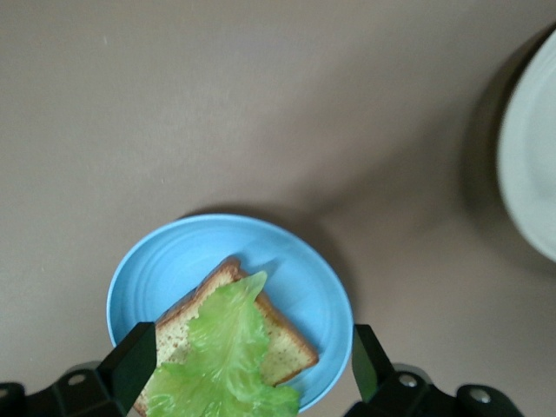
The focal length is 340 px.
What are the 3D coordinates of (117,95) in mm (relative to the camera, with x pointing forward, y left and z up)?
(242, 118, 83)

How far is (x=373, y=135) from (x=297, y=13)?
0.095 m

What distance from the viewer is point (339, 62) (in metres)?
0.226

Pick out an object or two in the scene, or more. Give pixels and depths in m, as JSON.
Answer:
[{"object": "lettuce", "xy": [228, 347], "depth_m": 0.250}]

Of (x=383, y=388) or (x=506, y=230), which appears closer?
(x=383, y=388)

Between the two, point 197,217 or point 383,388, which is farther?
point 197,217

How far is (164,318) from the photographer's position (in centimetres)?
25.8

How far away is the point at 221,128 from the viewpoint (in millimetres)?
244

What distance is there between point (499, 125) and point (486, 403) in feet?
0.658

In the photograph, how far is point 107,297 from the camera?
0.278m

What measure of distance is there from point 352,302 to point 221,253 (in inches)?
4.53

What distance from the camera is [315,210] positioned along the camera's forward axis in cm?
25.8

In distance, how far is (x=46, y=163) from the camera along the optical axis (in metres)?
0.261

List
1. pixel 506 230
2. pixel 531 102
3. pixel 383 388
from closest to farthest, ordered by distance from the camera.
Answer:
pixel 383 388 → pixel 531 102 → pixel 506 230

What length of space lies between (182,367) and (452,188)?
23.8cm

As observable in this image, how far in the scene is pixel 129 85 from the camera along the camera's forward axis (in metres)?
0.239

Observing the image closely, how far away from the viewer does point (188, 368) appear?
0.245 meters

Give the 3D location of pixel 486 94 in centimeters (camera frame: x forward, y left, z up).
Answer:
(22.4, -13.9, 7.8)
